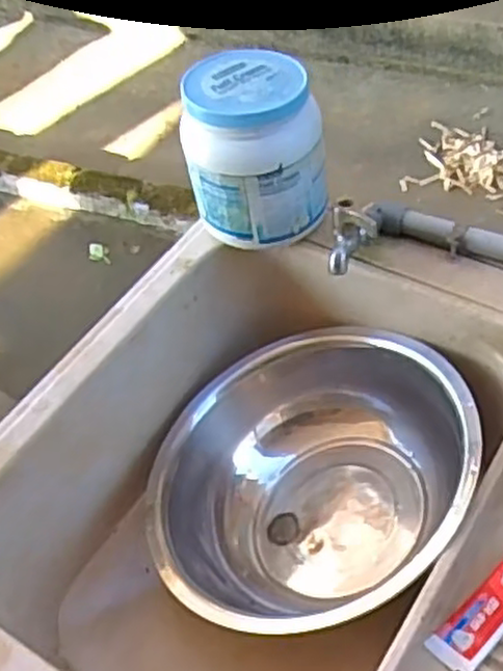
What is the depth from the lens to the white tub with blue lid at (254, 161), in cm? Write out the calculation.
Opposite edges: (250, 49), (250, 250)
True span across the view ≈ 20.7 cm
Apparent span = 250 − 49 = 201 px
Focal length ≈ 750 px
Distance from the camera = focal length × true span / apparent span = 750 × 20.7 / 201 = 77.2 cm
